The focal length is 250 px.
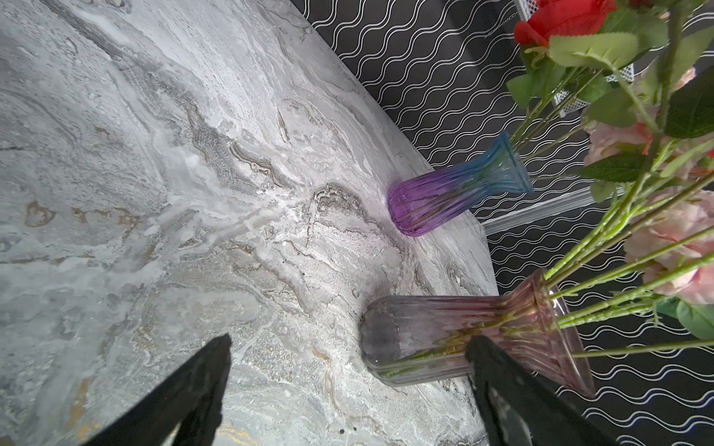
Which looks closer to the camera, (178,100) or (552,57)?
(552,57)

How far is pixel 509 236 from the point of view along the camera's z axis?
92.8 cm

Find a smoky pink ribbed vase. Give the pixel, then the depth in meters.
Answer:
[443,336], 0.262 meters

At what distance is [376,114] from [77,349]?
0.589 meters

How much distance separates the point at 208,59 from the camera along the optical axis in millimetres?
307

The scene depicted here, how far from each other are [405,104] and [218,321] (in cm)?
63.2

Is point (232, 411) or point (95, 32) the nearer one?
point (232, 411)

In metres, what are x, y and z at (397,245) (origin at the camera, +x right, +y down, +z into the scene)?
(0.085, 0.060, 0.467)

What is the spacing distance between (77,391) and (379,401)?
28.3 cm

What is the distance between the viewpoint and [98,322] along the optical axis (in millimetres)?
167

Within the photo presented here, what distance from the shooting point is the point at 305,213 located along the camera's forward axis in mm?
331

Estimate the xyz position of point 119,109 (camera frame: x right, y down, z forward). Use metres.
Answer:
(-0.206, -0.084, 0.220)

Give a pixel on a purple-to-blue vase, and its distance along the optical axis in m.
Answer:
(443, 197), 0.438 m

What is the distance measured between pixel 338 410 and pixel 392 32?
0.654 metres

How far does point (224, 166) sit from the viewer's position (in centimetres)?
27.3

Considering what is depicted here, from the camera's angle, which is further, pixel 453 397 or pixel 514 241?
pixel 514 241

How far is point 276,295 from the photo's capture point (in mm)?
263

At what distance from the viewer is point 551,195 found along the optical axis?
0.836 m

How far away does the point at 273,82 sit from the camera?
378 mm
